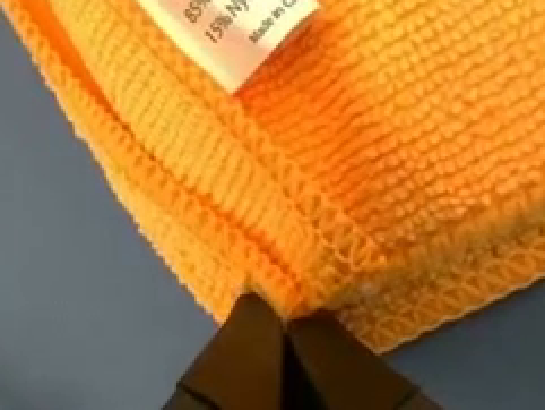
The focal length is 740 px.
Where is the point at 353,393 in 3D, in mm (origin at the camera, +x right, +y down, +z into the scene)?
(8, 19, 75)

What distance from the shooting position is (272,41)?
0.342ft

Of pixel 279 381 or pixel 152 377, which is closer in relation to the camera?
pixel 279 381

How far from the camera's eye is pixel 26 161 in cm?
14.5

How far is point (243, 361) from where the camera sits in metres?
0.081

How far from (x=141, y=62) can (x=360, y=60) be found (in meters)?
0.034

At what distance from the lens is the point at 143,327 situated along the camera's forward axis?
0.133m

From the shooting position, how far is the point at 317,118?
0.110 meters

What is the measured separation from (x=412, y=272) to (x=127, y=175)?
47 millimetres

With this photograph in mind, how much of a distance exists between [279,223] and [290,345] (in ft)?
0.079

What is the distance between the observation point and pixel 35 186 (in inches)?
5.66

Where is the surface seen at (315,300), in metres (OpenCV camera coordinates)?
(0.006, 0.013, 0.104)

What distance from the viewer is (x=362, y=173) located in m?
0.107

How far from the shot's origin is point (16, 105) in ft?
0.477

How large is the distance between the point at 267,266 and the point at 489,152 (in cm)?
3.4

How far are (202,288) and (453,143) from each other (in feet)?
0.142

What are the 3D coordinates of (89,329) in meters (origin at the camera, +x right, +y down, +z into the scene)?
(-0.035, 0.024, 0.139)

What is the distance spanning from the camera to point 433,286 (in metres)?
0.109

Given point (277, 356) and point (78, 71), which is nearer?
point (277, 356)

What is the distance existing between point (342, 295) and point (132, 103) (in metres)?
0.045
